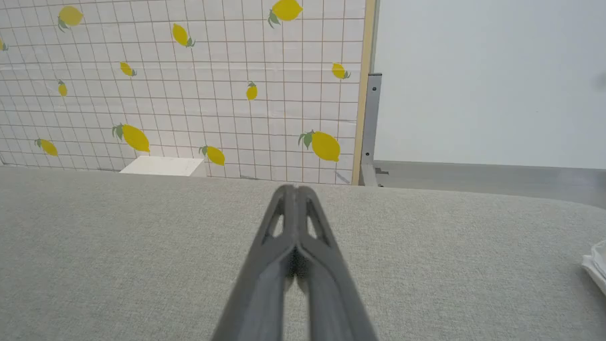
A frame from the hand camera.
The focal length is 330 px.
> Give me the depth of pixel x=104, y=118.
99.0 centimetres
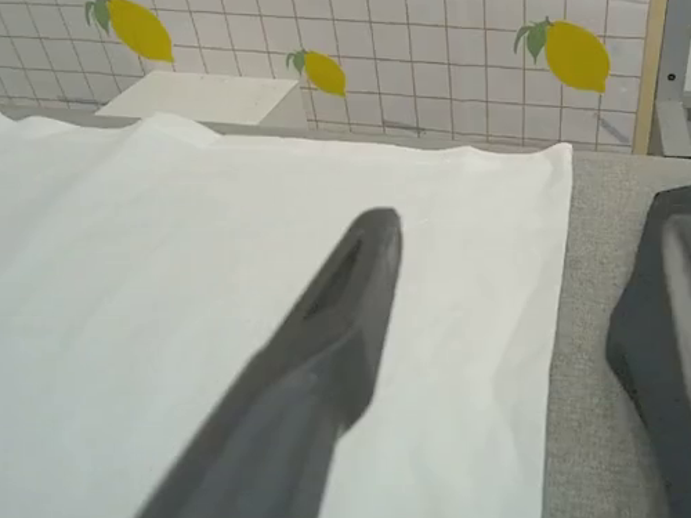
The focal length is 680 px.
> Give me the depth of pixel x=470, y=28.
80.6 centimetres
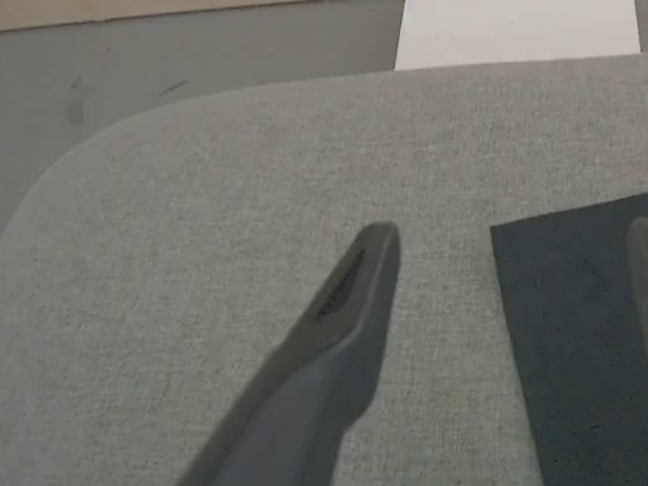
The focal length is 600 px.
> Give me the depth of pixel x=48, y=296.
27.8 centimetres
